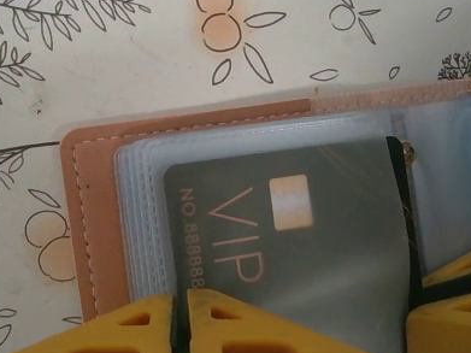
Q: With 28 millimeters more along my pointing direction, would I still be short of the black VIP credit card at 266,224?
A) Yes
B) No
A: B)
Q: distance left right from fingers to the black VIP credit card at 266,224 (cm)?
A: right: 1.9 centimeters
